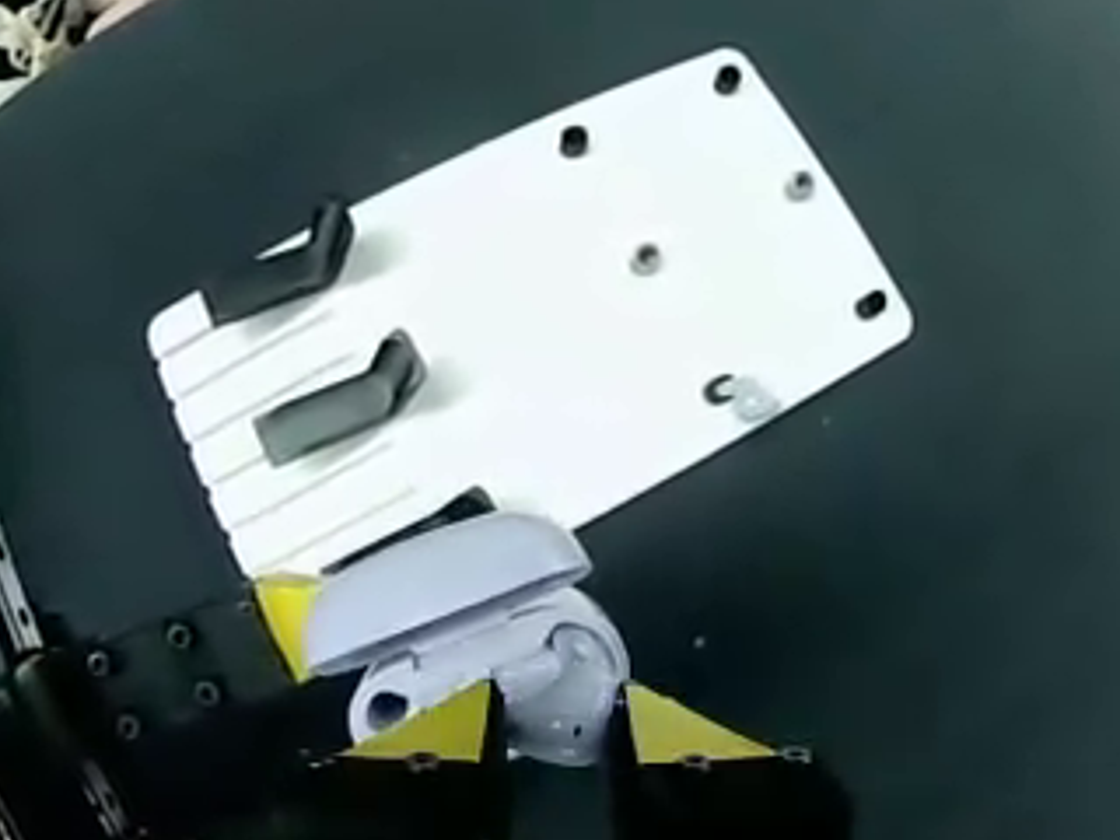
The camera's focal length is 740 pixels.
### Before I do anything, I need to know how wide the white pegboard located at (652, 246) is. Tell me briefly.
Around 6.2in, I'd say.

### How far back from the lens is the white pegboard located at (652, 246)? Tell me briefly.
Looks like 11.3in.

